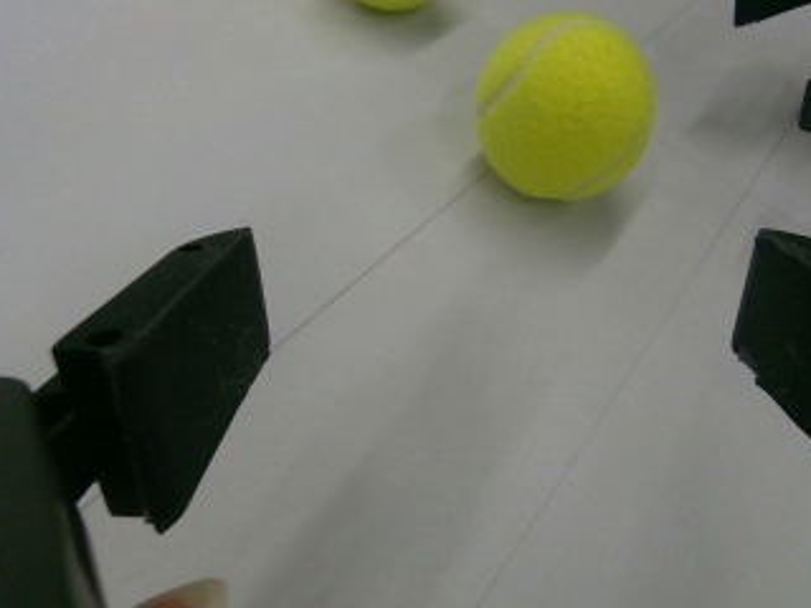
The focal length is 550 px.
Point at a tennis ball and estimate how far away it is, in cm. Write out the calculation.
Location: (566, 100)
Edges: (477, 106), (652, 106)
Size in pixels = 652 - 477 = 175 px
True size ≈ 6.1 cm
Depth = focal length * true size / size in pixels = 550 * 6.1 / 175 = 19.2 cm
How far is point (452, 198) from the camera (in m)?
0.217
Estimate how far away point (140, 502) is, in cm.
6.8
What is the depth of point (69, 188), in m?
0.184
